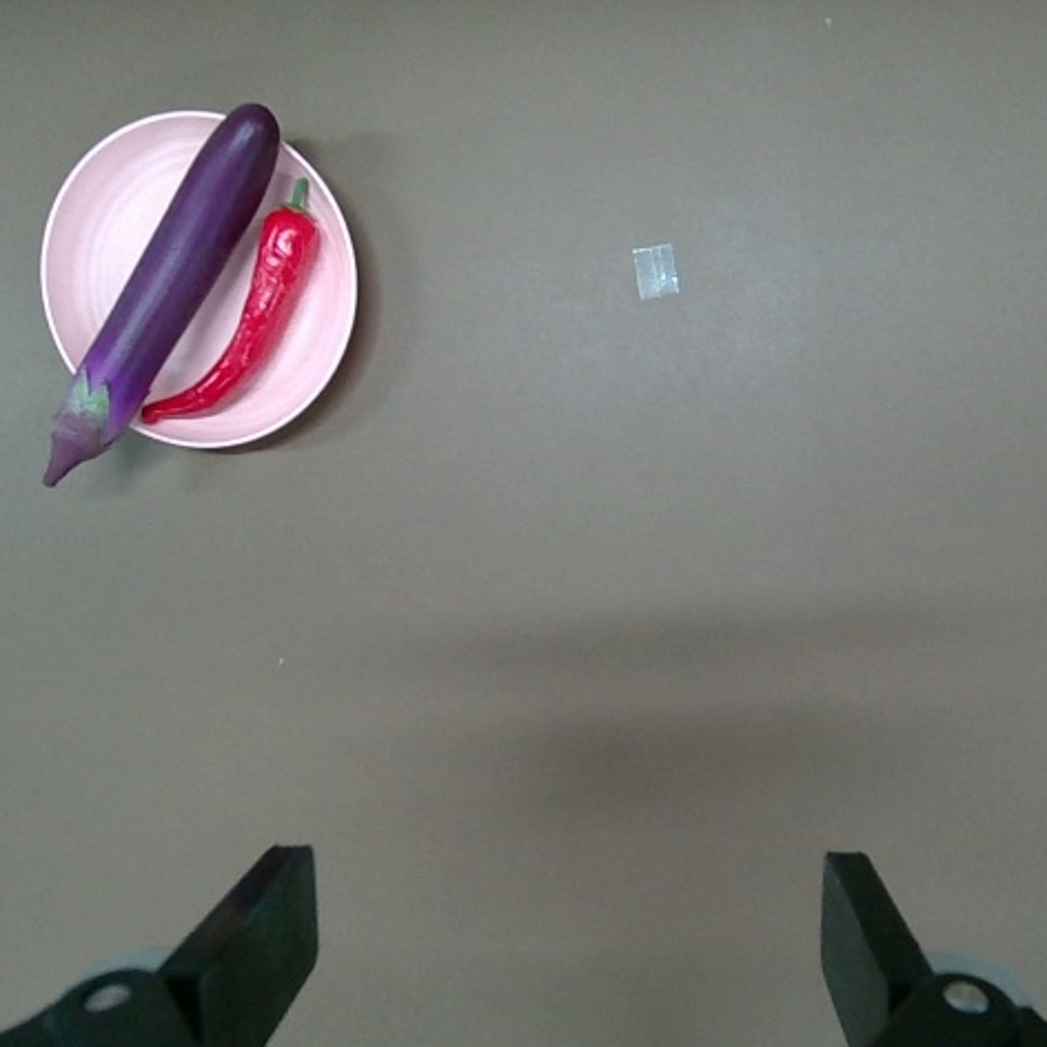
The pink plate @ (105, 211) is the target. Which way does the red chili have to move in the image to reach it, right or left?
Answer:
left
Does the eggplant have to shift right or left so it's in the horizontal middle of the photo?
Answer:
right
